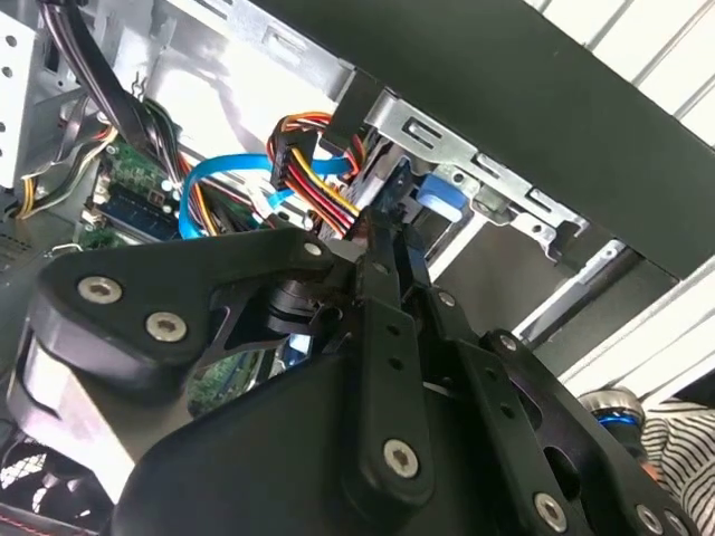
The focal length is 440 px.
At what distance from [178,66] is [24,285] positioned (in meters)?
0.191

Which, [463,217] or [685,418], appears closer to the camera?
[463,217]

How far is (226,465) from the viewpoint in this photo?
61 mm

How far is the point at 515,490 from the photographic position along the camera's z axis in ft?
0.227

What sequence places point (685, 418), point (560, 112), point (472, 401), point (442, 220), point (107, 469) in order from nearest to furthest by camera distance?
point (107, 469) → point (472, 401) → point (560, 112) → point (442, 220) → point (685, 418)

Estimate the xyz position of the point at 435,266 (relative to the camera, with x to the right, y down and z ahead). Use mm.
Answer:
(32, 1, 177)

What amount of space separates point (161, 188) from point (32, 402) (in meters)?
0.270

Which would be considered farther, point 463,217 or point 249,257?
point 463,217

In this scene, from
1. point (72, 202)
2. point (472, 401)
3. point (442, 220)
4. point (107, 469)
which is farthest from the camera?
point (72, 202)

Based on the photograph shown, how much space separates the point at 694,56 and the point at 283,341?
1.037 ft

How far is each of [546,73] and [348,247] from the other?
0.073 m

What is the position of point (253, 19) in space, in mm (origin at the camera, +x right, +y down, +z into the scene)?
(-28, -67, 119)

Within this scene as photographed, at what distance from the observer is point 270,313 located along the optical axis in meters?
0.111

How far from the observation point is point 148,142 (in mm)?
232

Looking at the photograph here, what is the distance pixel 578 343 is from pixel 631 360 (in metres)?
0.292

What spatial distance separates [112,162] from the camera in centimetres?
31.1

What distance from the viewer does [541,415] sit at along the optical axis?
0.346 feet

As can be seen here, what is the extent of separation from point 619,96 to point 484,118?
36 millimetres

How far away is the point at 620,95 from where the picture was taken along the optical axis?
119 millimetres

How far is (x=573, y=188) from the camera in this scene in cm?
13.5

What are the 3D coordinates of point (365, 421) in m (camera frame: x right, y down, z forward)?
(0.002, 0.024, 0.069)

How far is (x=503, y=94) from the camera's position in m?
0.121

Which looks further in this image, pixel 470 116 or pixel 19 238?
pixel 19 238
